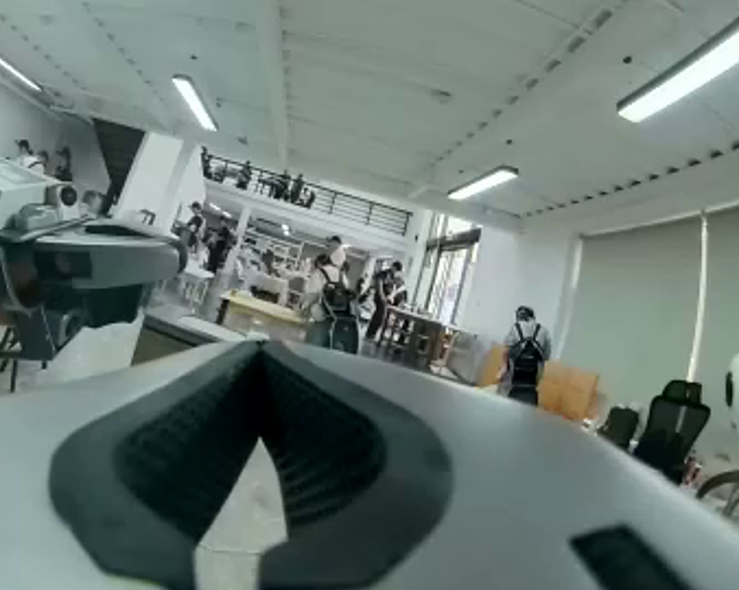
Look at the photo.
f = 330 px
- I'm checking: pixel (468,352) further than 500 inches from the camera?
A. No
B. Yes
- A
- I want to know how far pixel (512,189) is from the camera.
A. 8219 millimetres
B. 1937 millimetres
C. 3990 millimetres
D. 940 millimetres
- C
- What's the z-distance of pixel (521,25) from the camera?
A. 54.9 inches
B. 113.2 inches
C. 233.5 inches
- A
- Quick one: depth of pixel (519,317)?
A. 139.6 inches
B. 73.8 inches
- A
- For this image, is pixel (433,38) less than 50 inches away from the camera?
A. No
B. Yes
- A
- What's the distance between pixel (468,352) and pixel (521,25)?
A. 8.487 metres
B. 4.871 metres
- B
